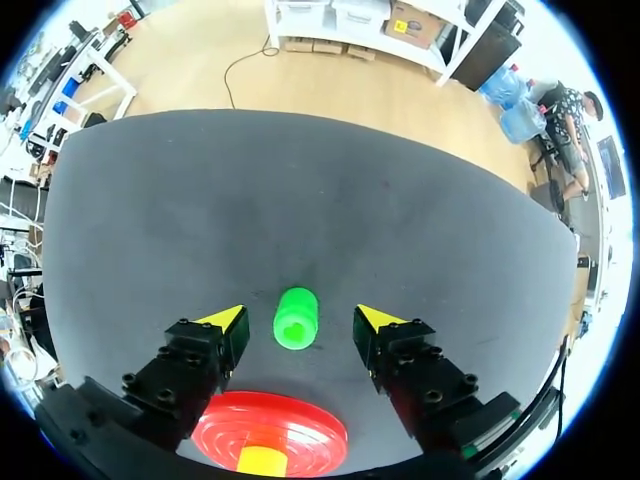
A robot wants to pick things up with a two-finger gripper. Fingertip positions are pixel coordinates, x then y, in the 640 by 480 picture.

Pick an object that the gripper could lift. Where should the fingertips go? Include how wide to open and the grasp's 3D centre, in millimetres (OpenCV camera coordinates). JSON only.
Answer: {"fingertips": [[263, 306], [332, 314]], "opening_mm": 44, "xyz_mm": [-6, 50, 128]}

